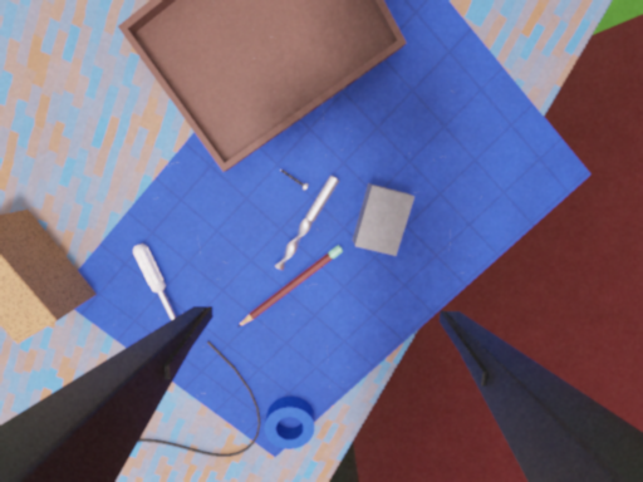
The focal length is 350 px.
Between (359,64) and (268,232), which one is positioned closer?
(359,64)

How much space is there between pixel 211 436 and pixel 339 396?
6.50 inches

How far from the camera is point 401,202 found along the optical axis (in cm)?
33.3

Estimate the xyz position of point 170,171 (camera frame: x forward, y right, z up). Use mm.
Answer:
(345, -150, 69)

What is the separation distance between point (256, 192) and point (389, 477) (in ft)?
2.995

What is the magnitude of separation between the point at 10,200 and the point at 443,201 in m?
0.438

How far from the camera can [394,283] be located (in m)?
0.381

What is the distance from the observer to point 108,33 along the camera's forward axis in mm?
315

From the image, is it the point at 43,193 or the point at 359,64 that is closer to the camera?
the point at 359,64

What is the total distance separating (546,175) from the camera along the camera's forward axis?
0.356m

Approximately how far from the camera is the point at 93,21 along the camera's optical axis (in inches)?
12.29

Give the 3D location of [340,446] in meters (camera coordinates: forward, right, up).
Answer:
(0.433, 0.024, -0.255)

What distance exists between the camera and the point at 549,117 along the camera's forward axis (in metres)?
0.930

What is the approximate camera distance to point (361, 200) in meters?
0.357

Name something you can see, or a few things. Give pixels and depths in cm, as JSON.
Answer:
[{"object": "screwdriver", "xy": [152, 275], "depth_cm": 35.7}, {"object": "block", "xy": [382, 219], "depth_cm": 33.7}, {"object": "box", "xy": [34, 278], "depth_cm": 31.7}, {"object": "pencil", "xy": [293, 284], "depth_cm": 36.9}, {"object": "tray", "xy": [256, 62], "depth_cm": 32.0}, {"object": "bolt", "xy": [295, 180], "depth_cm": 34.6}]

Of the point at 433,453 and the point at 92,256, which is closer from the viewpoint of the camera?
the point at 92,256

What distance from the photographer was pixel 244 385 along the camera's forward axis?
0.408m

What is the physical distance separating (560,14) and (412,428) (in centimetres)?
92.1
